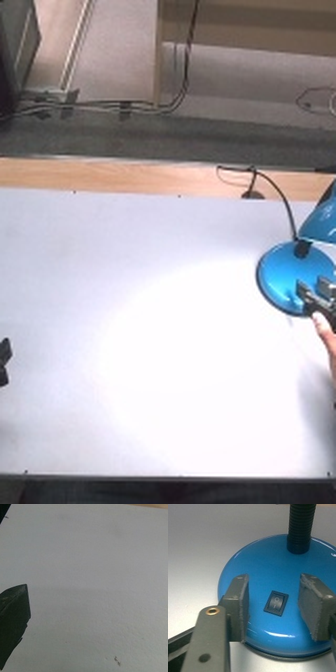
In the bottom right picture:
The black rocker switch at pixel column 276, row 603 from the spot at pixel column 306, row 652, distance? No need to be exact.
4 cm
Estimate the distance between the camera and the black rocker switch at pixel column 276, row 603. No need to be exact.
12 cm
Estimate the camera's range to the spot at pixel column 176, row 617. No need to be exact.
16 cm
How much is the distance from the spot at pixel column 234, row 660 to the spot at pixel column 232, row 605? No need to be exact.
7 cm
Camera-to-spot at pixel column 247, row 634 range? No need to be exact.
12 cm
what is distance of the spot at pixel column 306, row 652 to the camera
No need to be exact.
11 cm
